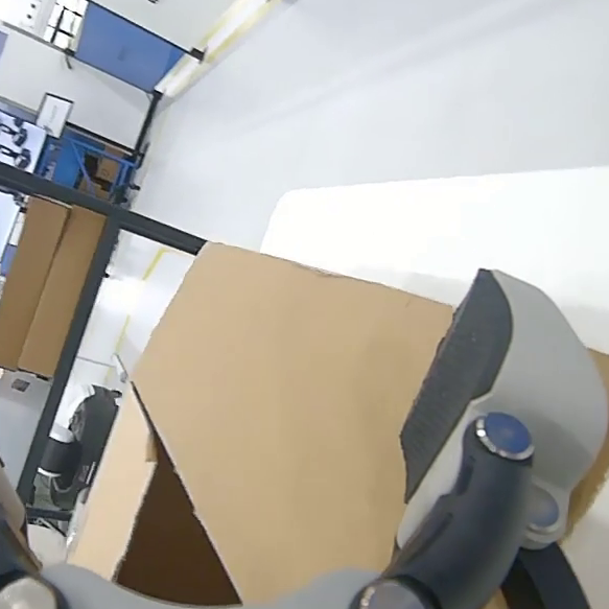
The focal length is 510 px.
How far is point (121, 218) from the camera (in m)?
0.820
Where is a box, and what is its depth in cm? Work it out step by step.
Position in the image: (60, 239)
Opposite edges: (6, 277), (77, 299)
Size in pixels = sqrt((77 - 6)**2 + (299 - 277)**2) = 74 px
Real size ~ 12.0 cm
Distance = focal length * real size / size in pixels = 510 * 12.0 / 74 = 82.7 cm
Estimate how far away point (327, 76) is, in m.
1.710
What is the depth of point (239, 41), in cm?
265.1
